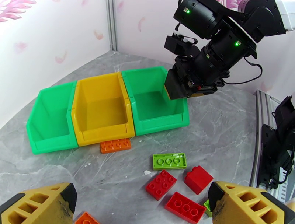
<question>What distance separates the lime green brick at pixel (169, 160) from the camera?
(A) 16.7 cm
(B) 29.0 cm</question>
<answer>B</answer>
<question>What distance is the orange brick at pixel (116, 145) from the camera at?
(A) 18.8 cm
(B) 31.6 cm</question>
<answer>B</answer>
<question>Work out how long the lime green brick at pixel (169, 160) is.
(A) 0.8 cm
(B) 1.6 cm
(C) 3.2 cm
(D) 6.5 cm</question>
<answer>D</answer>
